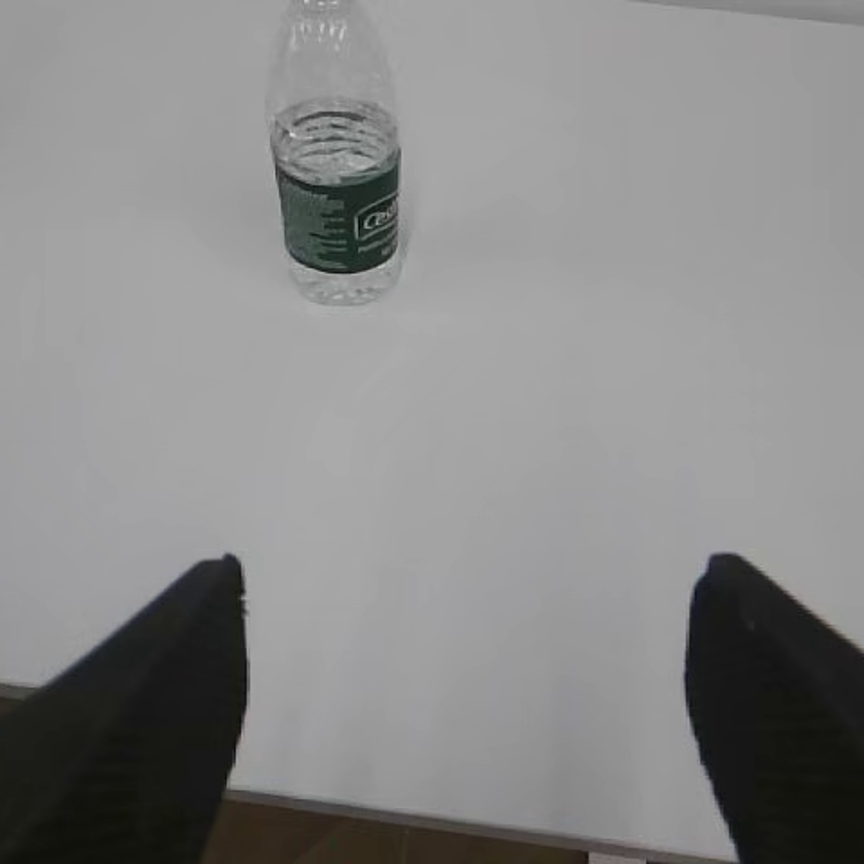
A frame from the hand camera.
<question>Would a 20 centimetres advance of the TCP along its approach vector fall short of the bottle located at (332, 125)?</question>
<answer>yes</answer>
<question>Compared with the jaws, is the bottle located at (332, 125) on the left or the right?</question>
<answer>left</answer>
